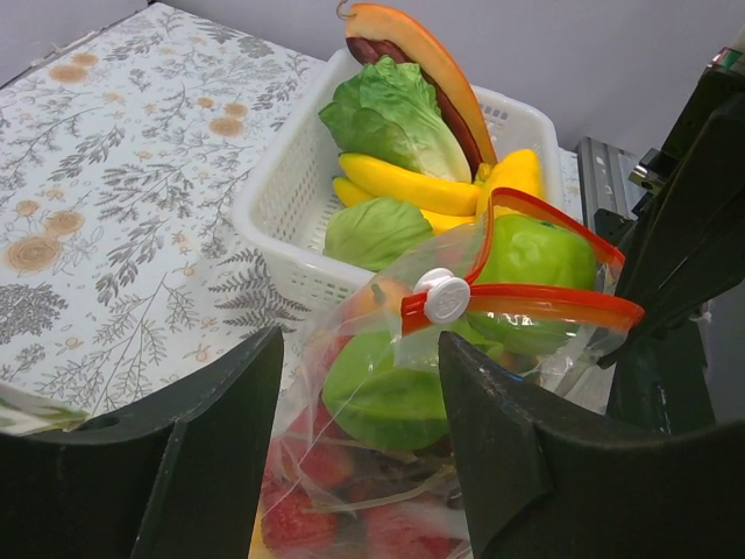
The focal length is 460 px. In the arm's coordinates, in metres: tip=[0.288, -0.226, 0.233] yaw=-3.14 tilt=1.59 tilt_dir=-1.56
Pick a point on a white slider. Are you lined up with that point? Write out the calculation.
White slider: pixel (448, 291)
Going straight down, the gripper lands at: (329, 421)
Offset right in the picture ≈ 0.024 m
Offset up in the picture ≈ 0.008 m
Picture right, in the arm's axes = (cos(yaw), sin(yaw)) = (cos(-3.14), sin(-3.14)) = (-1.000, -0.002)
Picture up, in the arm's axes = (-sin(yaw), cos(yaw)) = (0.002, -1.000)
Move = offset right * picture right + offset up * picture up = 0.024 * (-1.000, -0.002) + 0.008 * (0.002, -1.000) = (-0.024, -0.008) m
Target = tip + move = (0.288, -0.226) + (-0.024, -0.008) = (0.264, -0.234) m
Distance to move = sqrt((-0.024)^2 + (-0.008)^2) = 0.025 m
Lined up (within 0.02 m)? 0.025 >= 0.02, so no
